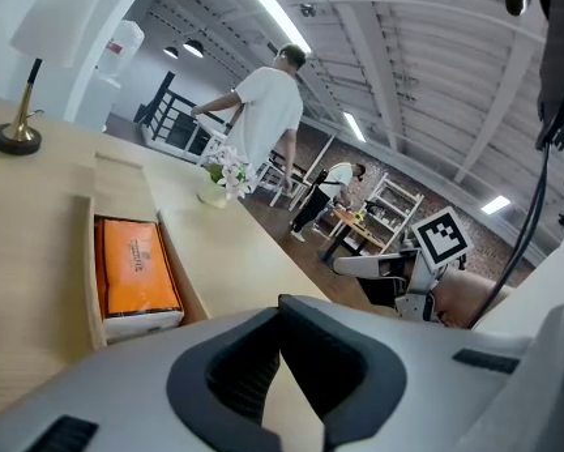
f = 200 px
camera-to-point at (157, 315) distance = 176 mm
range to the point at (119, 63) = 901 mm
the point at (246, 48) camera range = 3357 mm
